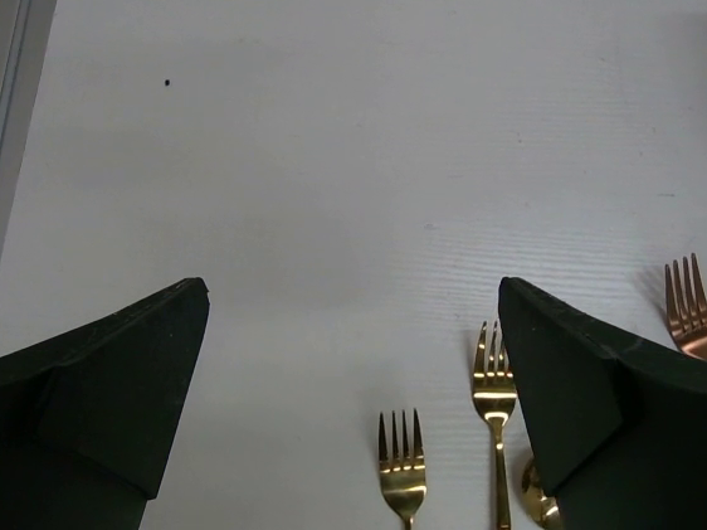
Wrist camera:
The gold fork at (403,472), left of the hand or right of it?
Right.

Work out how far the copper fork at (693,329) is from the camera's viewpoint.
Approx. 10.9 in.

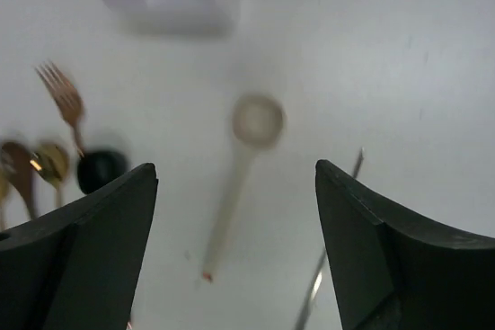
The brown spoon at (15,156), left of the hand or right of it?
Left.

Work out how far the brown spoon at (15,156) is from the camera's viewpoint.
Approx. 13.8 in.

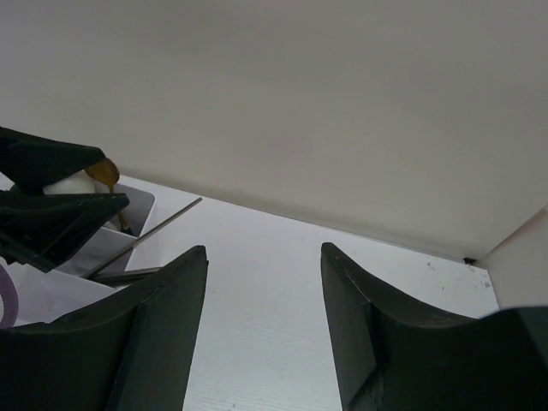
The gold spoon, left of the hand or right of it?
Left.

Work out how far the gold spoon is from the camera's viewpoint.
Approx. 13.6 in.

